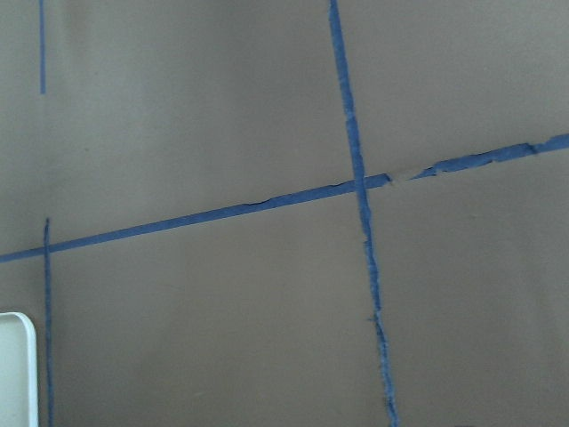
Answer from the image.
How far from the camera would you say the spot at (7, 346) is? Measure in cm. 52.3 cm
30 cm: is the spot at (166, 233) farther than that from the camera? Yep
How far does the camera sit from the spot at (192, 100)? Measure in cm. 43.0 cm
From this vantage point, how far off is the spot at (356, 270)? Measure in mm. 341 mm
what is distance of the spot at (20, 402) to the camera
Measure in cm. 50.2 cm
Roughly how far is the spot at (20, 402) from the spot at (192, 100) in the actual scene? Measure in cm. 42.4 cm
